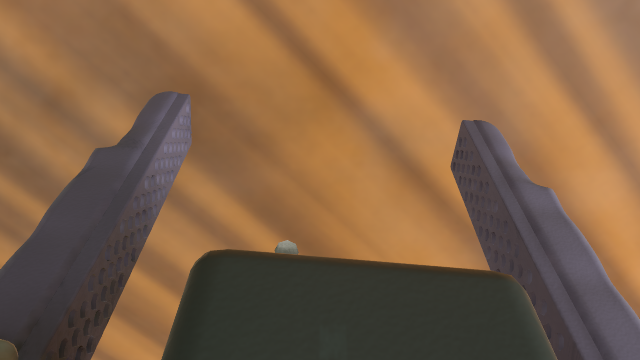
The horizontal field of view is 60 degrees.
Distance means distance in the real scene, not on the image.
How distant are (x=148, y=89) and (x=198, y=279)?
7.19 inches

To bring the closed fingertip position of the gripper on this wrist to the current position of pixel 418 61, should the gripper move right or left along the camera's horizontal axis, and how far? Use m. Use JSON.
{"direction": "right", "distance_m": 0.036}

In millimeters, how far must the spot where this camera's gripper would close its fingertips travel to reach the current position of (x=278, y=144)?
62

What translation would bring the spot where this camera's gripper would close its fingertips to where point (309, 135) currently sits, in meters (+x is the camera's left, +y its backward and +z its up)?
(0.006, -0.057, 0.003)

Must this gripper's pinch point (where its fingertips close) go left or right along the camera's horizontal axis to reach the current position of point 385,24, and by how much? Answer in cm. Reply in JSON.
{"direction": "right", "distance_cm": 2.2}

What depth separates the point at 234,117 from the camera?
22.1 cm

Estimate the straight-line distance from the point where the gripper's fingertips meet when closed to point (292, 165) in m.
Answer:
0.07

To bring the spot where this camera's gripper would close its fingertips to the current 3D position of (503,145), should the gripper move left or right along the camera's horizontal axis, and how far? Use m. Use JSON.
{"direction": "right", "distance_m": 0.049}

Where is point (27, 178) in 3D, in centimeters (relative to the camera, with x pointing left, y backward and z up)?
(12.7, -23.9, 0.1)

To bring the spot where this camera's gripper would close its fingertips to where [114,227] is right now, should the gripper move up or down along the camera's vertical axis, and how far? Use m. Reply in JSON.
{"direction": "down", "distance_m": 0.024}

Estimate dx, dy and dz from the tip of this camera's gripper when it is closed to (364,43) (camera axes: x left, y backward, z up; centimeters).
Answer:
(-1.5, -3.5, 3.6)

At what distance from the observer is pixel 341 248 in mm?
257

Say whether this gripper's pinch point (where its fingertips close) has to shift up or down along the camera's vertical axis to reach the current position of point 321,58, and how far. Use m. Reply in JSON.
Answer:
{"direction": "up", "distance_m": 0.031}

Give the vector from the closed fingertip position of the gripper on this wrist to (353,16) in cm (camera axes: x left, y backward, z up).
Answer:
(-1.1, -3.0, 4.4)

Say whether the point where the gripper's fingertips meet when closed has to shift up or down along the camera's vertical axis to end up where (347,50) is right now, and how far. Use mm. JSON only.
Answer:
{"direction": "up", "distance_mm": 33}

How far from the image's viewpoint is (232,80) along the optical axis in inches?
8.35

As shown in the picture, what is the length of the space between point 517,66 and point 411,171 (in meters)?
0.06

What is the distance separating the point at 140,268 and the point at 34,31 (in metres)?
0.12

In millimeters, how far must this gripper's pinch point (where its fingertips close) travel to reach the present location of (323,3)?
55

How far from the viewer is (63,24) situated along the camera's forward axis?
20.2 centimetres
